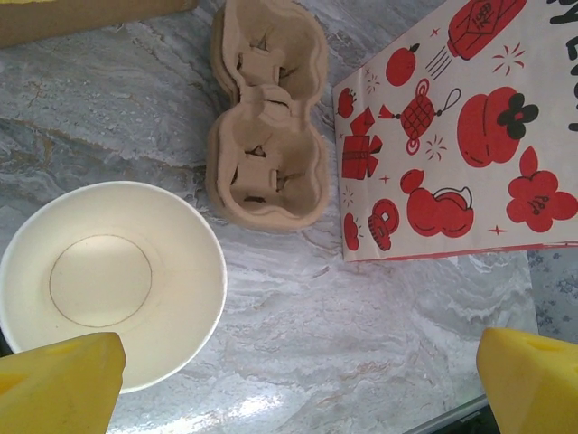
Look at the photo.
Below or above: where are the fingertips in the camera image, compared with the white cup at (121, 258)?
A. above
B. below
B
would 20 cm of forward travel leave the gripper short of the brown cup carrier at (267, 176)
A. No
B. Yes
B
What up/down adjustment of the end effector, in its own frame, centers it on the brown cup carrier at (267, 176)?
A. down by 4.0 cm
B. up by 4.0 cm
A
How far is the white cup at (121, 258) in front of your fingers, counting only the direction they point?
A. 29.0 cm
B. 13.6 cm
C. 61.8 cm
B
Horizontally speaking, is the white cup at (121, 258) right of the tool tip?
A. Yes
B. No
B
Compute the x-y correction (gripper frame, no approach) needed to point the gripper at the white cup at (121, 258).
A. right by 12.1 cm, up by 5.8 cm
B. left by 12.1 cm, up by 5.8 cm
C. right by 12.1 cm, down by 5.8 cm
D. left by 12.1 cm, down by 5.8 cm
D
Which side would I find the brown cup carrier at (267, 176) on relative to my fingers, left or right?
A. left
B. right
A
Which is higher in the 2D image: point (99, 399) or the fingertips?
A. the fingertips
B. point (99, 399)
A
